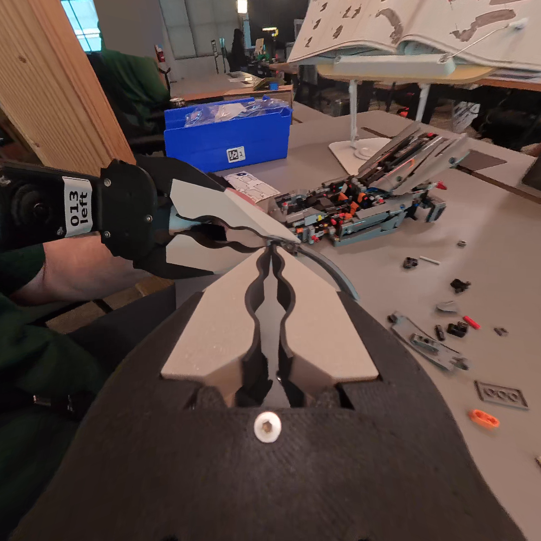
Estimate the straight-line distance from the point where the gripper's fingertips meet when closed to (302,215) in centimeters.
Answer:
17.4

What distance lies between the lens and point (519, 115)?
52.12 inches

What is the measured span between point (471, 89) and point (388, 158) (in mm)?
2095

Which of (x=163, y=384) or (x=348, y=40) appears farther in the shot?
(x=348, y=40)

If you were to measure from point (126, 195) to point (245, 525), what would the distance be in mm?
196

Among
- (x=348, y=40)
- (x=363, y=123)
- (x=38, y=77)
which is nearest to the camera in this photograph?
(x=348, y=40)

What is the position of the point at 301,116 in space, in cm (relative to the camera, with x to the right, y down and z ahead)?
(16.2, -79.6, 117.4)

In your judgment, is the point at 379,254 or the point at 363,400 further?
the point at 379,254

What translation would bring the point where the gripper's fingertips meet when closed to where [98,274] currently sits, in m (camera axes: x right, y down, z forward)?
(-0.233, 0.020, 0.155)

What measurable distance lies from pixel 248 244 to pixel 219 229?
13.5cm

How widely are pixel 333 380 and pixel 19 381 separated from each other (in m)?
0.309

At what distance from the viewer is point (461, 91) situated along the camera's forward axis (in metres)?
1.651

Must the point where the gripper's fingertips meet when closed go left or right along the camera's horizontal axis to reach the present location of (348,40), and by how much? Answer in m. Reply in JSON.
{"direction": "right", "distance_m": 0.143}

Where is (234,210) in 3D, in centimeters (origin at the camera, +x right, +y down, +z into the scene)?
(-2.6, -4.2, 16.0)

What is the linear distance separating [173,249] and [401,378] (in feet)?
0.542

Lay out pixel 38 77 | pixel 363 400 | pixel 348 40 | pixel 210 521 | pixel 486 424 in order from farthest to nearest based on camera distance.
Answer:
1. pixel 38 77
2. pixel 348 40
3. pixel 486 424
4. pixel 363 400
5. pixel 210 521

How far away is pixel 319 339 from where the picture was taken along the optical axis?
0.244 feet

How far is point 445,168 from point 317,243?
0.185 metres

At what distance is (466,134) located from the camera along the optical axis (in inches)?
11.26

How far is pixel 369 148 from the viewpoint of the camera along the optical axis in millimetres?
556

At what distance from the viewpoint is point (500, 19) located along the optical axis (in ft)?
1.059

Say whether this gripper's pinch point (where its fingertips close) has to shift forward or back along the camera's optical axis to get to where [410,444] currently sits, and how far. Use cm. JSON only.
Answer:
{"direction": "back", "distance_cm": 10.6}

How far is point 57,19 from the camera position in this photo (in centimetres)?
47.4

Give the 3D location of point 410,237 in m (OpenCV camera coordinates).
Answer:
(0.208, -0.049, 0.336)

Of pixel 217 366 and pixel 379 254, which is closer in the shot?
pixel 217 366

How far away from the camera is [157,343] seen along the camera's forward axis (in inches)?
2.85

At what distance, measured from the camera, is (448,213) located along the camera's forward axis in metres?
0.370
